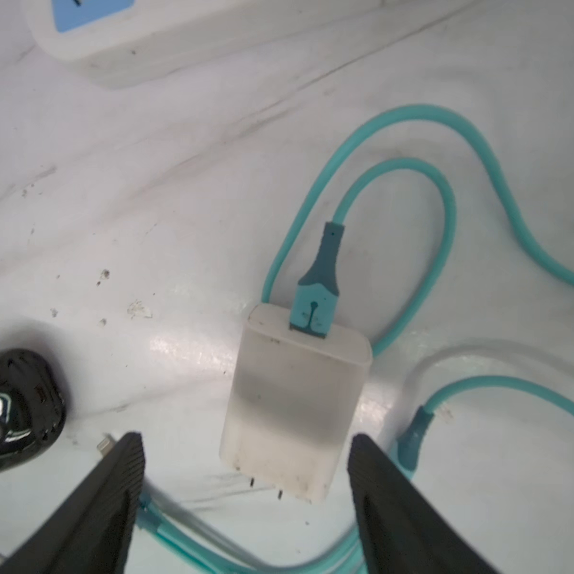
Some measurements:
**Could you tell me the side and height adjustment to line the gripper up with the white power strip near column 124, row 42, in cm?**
4.5 centimetres left / 10.6 centimetres up

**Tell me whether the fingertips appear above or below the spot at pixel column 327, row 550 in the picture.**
above

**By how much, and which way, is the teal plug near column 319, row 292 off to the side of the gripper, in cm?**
2.3 centimetres right

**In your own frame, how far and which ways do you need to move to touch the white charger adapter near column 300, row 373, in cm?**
1.7 centimetres right / 1.4 centimetres up / 1.8 centimetres forward

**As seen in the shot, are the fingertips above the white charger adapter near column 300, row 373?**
no

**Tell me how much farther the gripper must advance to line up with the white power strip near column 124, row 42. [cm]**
7.4 centimetres

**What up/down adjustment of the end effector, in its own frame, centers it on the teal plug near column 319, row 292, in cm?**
3.6 centimetres up

